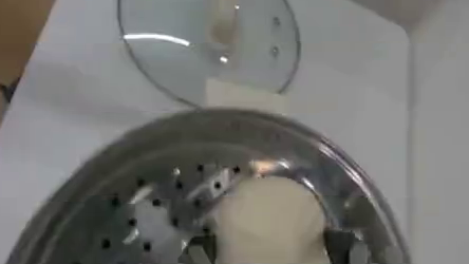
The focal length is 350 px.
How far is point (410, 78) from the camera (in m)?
0.669
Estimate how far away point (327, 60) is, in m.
0.603
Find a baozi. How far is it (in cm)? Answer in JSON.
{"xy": [270, 219], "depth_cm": 18.7}
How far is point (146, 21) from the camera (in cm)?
49.9
